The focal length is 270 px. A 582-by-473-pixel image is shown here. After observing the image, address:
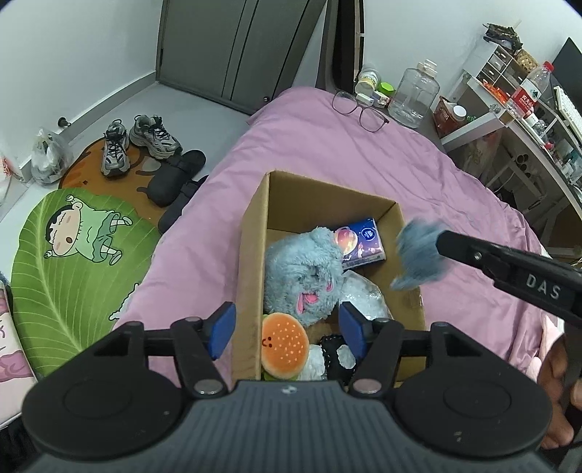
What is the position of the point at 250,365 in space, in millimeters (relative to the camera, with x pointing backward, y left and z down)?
(-177, 27, 87)

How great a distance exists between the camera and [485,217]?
532mm

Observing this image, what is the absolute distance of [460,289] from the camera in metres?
0.38

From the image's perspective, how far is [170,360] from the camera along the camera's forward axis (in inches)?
8.56

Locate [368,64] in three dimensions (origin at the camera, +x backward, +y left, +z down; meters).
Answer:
(-0.917, -0.335, -0.743)

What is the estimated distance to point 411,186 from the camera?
488 millimetres

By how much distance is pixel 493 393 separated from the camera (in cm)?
4.5

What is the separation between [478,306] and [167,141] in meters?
1.06

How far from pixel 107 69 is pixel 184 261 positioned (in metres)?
1.22

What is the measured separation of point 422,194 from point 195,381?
53.3cm

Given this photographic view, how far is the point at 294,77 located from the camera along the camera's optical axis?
1.06 meters

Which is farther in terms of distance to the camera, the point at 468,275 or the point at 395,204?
the point at 468,275

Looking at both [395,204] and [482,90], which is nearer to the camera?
[395,204]

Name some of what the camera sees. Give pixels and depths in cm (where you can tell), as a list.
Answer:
- clear plastic bag (364, 295)
- cluttered desk (509, 120)
- green leaf mat (73, 262): 63.2 cm
- pink bed (327, 146): 46.7 cm
- burger plush (286, 346): 21.7 cm
- clear water jug (415, 95)

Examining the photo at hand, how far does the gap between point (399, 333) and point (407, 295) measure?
18.3cm

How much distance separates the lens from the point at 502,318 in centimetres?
37.0

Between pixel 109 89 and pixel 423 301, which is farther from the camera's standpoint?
pixel 109 89

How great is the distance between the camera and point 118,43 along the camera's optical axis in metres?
0.79
